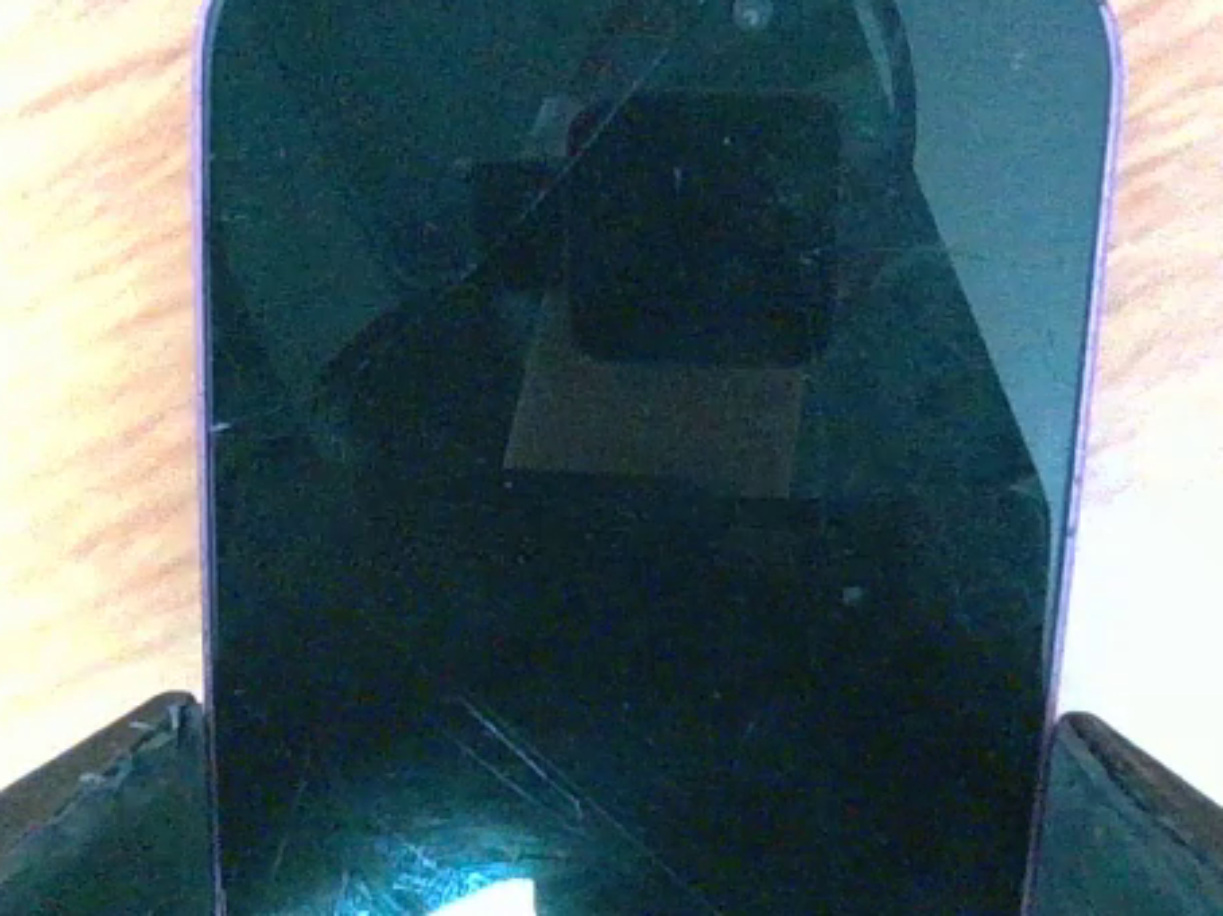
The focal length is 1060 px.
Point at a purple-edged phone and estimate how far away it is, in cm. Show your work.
Pixel: (653, 448)
Edges: (208, 470), (1073, 470)
Size in the image = 1073 − 208 = 865 px
Real size ≈ 7.1 cm
Depth = focal length × real size ÷ size in the image = 1060 × 7.1 ÷ 865 = 8.7 cm
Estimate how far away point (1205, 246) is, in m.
0.09
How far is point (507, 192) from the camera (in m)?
0.08
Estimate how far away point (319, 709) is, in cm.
8.9
